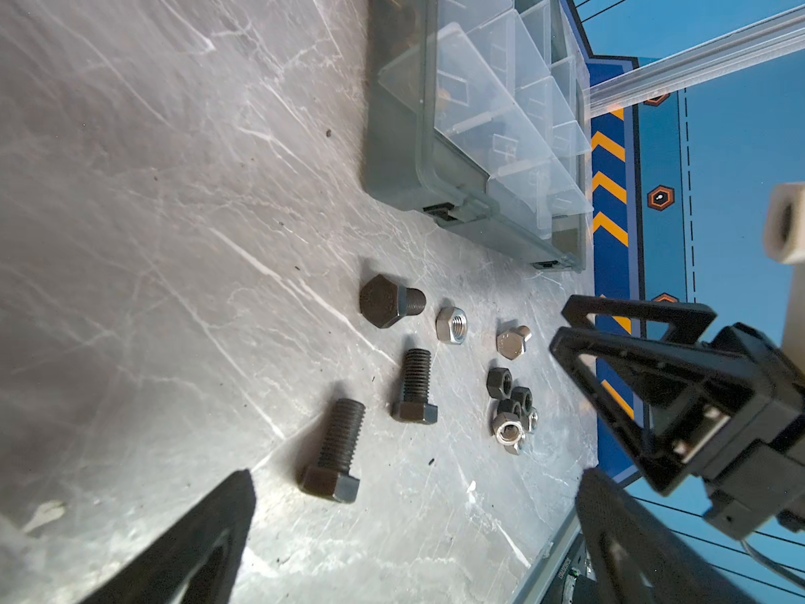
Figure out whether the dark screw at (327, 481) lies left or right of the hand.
left

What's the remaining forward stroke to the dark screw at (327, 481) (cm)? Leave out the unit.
3.4

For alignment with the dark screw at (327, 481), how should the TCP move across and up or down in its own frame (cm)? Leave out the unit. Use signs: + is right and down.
[-3.7, 4.1]

